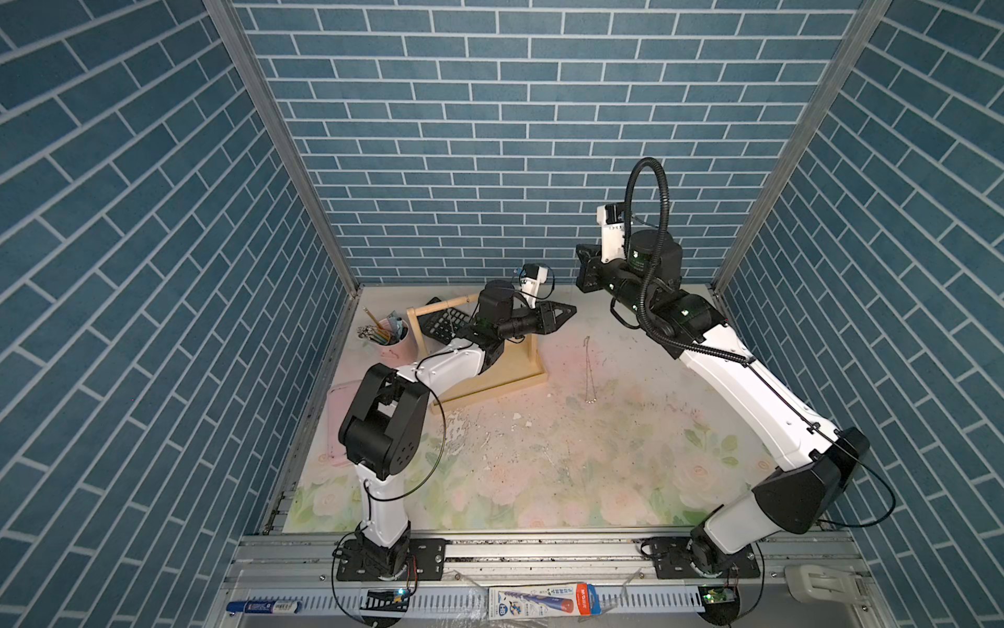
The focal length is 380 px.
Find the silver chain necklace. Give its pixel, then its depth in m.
(590, 390), 0.999 m
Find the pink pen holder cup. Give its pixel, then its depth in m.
(394, 340), 0.944 m
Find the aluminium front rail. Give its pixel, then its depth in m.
(281, 564), 0.766 m
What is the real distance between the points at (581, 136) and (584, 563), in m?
0.921
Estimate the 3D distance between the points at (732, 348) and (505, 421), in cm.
59.0
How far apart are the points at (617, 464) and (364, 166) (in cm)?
94.4
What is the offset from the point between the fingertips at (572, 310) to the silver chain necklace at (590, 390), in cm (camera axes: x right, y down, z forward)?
6.6, 20.3, 15.1
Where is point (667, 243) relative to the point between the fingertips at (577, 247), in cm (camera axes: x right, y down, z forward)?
9.3, 3.1, -19.8
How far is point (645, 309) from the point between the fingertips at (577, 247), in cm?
23.3
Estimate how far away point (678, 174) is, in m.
0.977
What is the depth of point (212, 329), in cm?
70.1
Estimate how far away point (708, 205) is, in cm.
103.9
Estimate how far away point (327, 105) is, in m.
0.847
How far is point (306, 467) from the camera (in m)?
0.876
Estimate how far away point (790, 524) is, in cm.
46.0
